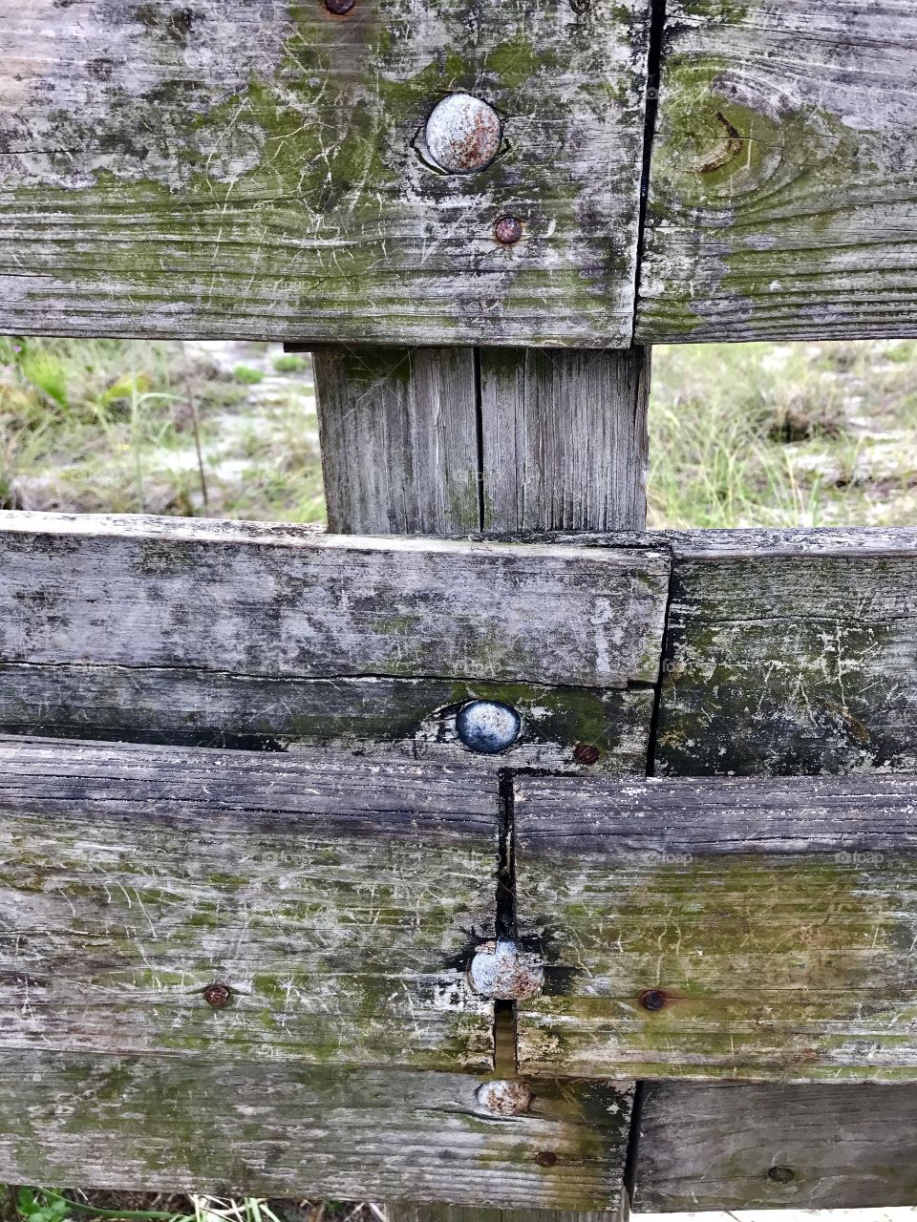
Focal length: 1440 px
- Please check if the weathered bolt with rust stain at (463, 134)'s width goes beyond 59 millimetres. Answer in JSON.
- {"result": false}
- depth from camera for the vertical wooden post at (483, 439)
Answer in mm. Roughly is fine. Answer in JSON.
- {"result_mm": 656}
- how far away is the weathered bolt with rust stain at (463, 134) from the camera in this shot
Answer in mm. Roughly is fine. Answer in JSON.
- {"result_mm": 568}
